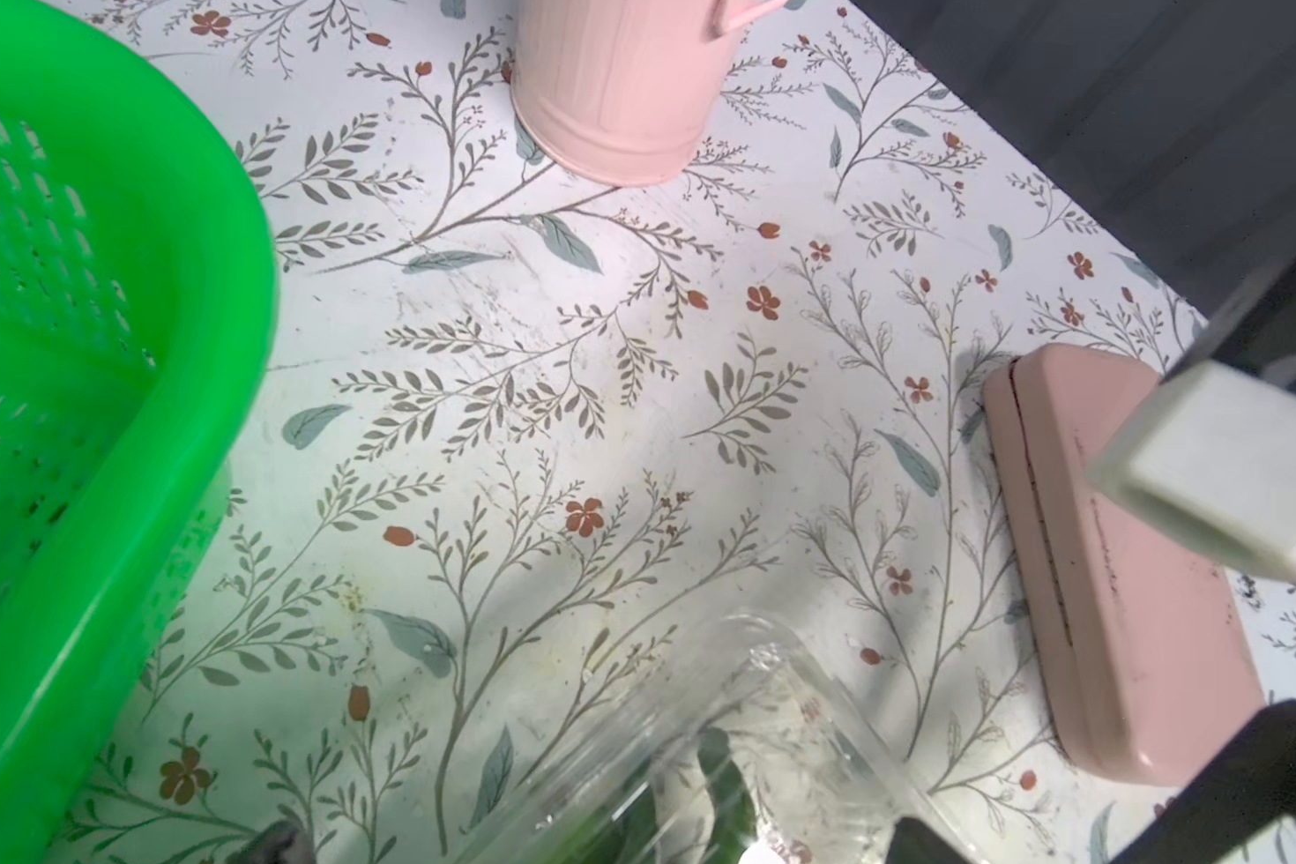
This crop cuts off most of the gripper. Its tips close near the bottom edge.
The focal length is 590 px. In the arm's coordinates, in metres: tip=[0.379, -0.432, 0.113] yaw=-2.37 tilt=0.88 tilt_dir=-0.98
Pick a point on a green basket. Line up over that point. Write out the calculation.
Green basket: at (14, 268)
Going straight down, the gripper lands at: (528, 811)
Offset right in the image: about -0.150 m
Offset up in the image: about 0.129 m
Image right, in the arm's axes = (cos(yaw), sin(yaw)) = (cos(-2.37), sin(-2.37)) = (-0.717, -0.697)
Image up, in the arm's axes = (-sin(yaw), cos(yaw)) = (0.697, -0.717)
Move = offset right * image right + offset up * image up = -0.150 * (-0.717, -0.697) + 0.129 * (0.697, -0.717) = (0.197, 0.012) m
New position = tip + move = (0.379, -0.432) + (0.197, 0.012) = (0.576, -0.420) m
Distance to move = sqrt(0.197^2 + 0.012^2) = 0.197 m
Lined up before the move (within 0.02 m)? 0.197 >= 0.02, so no
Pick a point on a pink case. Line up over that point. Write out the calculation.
Pink case: at (1149, 673)
Going straight down, the gripper lands at: (528, 811)
Offset right in the image: about 0.213 m
Offset up in the image: about 0.040 m
Image right, in the arm's axes = (cos(yaw), sin(yaw)) = (cos(-2.37), sin(-2.37)) = (-0.717, -0.697)
Image up, in the arm's axes = (-sin(yaw), cos(yaw)) = (0.697, -0.717)
Move = offset right * image right + offset up * image up = 0.213 * (-0.717, -0.697) + 0.040 * (0.697, -0.717) = (-0.125, -0.177) m
New position = tip + move = (0.379, -0.432) + (-0.125, -0.177) = (0.254, -0.609) m
Distance to move = sqrt((-0.125)^2 + (-0.177)^2) = 0.217 m
Lined up before the move (within 0.02 m)? 0.217 >= 0.02, so no
